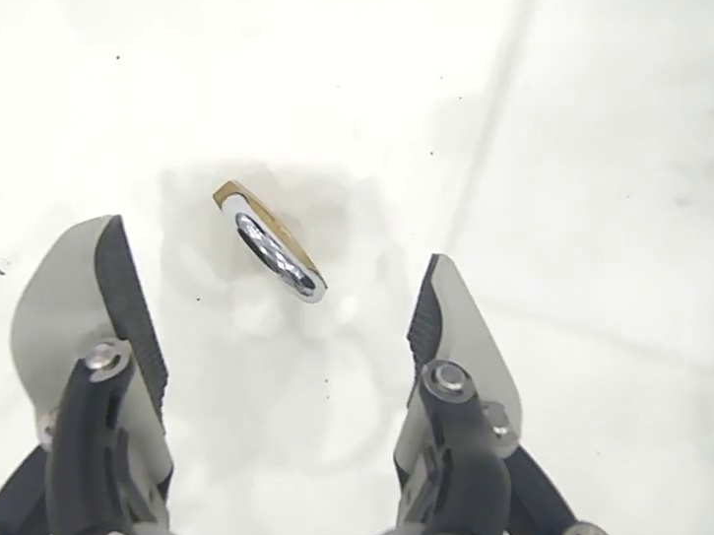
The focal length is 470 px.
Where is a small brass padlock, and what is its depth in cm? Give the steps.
Location: (267, 239)
Opposite edges: (222, 186), (322, 298)
Size in the image = sqrt((322 - 222)^2 + (298 - 186)^2) = 150 px
Physical size: about 4.7 cm
Depth = focal length * physical size / size in the image = 470 * 4.7 / 150 = 14.7 cm
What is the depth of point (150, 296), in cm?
17.7
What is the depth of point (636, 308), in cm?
18.9
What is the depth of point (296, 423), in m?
0.19
